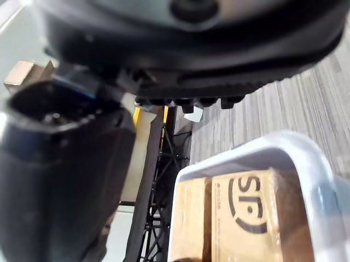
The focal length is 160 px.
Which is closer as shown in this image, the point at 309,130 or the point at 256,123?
the point at 309,130

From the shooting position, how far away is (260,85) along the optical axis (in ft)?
0.23

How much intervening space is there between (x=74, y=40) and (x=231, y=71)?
4.8 cm

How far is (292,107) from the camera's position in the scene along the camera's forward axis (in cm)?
87.0

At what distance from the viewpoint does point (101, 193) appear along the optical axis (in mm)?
63

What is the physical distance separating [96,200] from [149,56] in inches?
2.15

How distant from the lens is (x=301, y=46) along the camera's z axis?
48mm

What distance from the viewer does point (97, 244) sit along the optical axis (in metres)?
0.07

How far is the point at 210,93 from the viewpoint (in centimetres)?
7.1

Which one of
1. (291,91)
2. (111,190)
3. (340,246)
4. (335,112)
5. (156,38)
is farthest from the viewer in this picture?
(291,91)

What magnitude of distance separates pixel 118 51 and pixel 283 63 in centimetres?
5.2

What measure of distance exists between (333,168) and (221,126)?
2.763 feet

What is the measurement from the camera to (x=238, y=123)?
4.042 feet

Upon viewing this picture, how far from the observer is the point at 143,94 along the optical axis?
0.218 ft

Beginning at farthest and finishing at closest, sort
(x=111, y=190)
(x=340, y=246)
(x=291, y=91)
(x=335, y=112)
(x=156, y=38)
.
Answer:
(x=291, y=91) → (x=335, y=112) → (x=340, y=246) → (x=111, y=190) → (x=156, y=38)

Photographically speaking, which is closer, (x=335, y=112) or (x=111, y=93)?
(x=111, y=93)

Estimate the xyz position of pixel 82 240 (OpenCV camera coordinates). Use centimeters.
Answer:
(-3.7, 4.1, 6.2)

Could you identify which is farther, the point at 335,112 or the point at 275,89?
the point at 275,89

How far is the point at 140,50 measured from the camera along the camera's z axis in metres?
0.05

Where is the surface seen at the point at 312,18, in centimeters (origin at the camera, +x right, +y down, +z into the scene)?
(3.5, -3.1, 4.2)

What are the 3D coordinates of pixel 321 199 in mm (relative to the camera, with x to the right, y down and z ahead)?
(131, 60, 151)

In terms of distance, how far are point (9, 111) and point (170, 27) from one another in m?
0.05
